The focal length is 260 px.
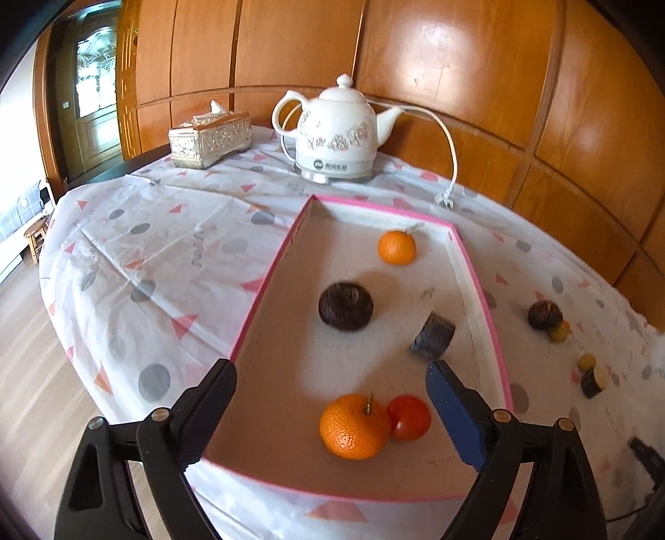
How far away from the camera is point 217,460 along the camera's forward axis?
0.384 feet

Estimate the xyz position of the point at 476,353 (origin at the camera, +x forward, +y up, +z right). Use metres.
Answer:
(0.191, -0.055, 0.126)

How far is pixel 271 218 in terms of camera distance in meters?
0.305

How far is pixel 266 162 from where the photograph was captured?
455 millimetres

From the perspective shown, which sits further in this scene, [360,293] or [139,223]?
[139,223]

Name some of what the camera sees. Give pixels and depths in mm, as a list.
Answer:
- dark cut chunk [432,336]: 170 mm
- big orange [355,427]: 114 mm
- dark round fruit [346,306]: 186 mm
- red tomato [410,418]: 130 mm
- small orange [397,247]: 244 mm

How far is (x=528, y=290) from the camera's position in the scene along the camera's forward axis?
0.928 feet

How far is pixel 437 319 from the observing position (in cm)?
17.6

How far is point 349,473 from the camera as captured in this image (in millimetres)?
123

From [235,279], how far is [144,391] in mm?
131

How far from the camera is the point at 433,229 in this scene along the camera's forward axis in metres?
0.303

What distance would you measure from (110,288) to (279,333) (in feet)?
0.641

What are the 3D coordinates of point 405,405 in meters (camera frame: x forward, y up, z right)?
(0.136, -0.069, 0.045)

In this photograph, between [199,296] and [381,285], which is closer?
[199,296]

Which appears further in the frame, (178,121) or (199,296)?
(178,121)

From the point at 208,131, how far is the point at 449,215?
1.538 feet

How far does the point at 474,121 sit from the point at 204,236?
19.71 inches

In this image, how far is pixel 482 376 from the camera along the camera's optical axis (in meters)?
0.172
